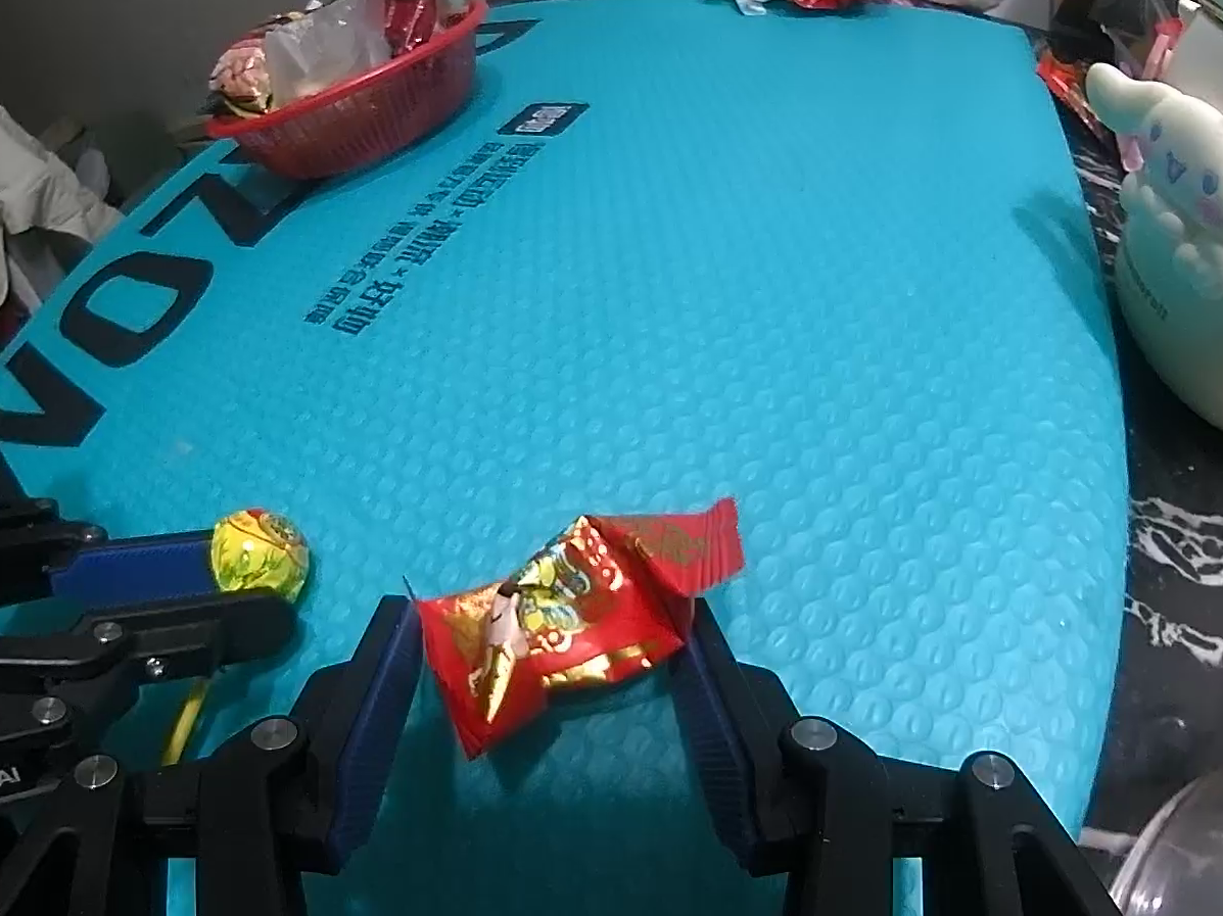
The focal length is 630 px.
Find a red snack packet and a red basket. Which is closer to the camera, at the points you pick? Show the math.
Red snack packet: pixel (600, 605), depth ≈ 10.7 cm
Red basket: pixel (339, 130), depth ≈ 27.3 cm
Compare the depths: 10.7 < 27.3
Closer: red snack packet
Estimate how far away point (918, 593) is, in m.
0.12
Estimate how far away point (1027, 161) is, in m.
0.18
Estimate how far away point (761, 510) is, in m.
0.14
